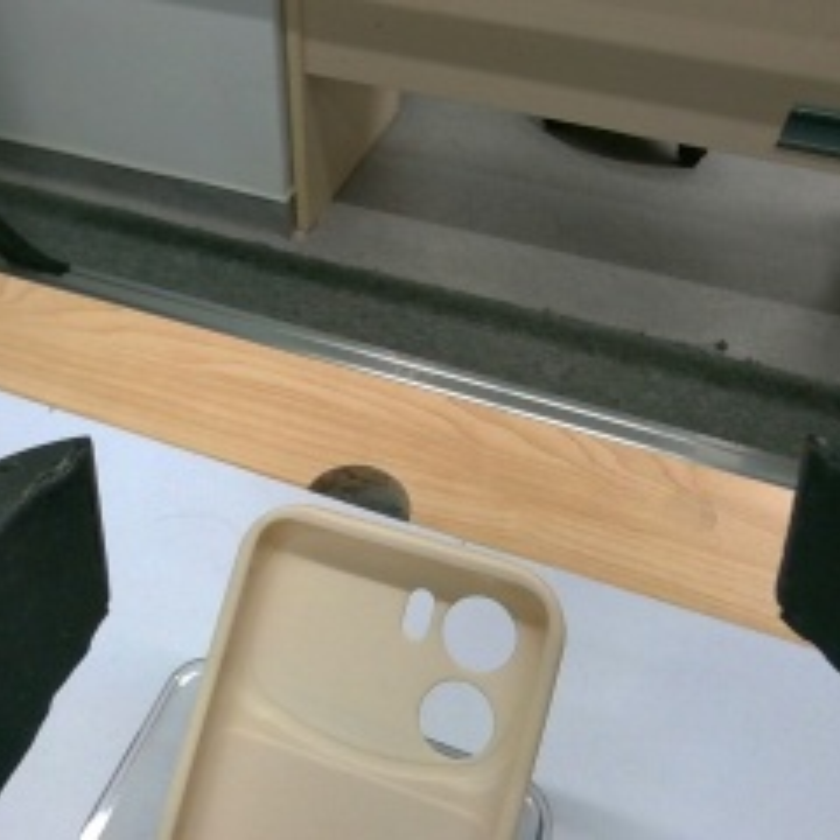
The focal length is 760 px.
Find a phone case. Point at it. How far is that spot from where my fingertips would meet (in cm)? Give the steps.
Where the fingertips would meet: pixel (436, 463), depth ~ 11.2 cm
Phone case: pixel (362, 701), depth ~ 18.7 cm
Ahead = object depth - fingertip depth = 18.7 - 11.2 = 7.5 cm
Right of the fingertips ~ -1.2 cm
Down from the fingertips ~ 6.3 cm
Straight-line distance = sqrt(ahead**2 + right**2 + down**2) = sqrt(7.5**2 + (-1.2)**2 + 6.3**2) = 9.9 cm
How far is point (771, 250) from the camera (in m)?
1.588
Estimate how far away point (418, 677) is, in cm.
18.6
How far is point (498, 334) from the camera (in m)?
1.391
